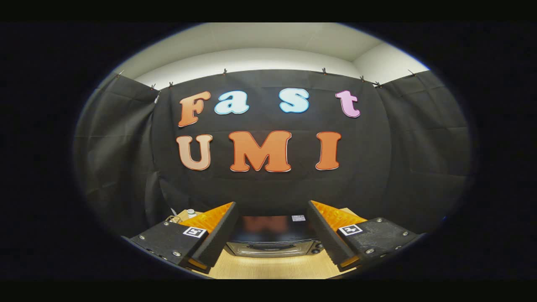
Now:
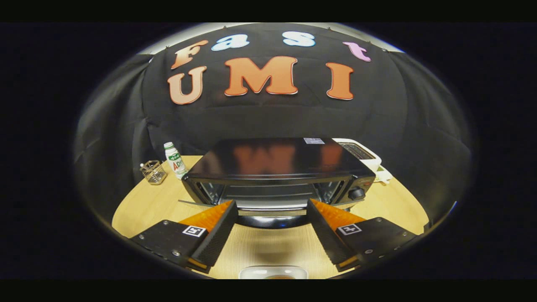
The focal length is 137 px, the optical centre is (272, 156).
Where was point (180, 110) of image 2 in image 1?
[190, 173]
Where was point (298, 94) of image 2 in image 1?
[291, 170]
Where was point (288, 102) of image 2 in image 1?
[283, 178]
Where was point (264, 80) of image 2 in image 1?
[263, 159]
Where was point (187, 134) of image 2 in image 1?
[197, 192]
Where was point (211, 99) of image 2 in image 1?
[218, 169]
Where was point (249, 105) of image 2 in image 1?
[251, 180]
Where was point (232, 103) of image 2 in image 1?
[237, 176]
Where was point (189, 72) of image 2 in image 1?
[197, 138]
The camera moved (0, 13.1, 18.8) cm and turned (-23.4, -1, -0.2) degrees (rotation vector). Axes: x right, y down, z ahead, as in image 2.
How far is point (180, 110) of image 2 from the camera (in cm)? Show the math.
In image 1: (190, 173)
Lens distortion: too large to triangulate
Estimated depth ≈ 74.6 cm
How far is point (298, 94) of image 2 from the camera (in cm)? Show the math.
In image 1: (291, 170)
Lens distortion: too large to triangulate
Estimated depth ≈ 68.9 cm
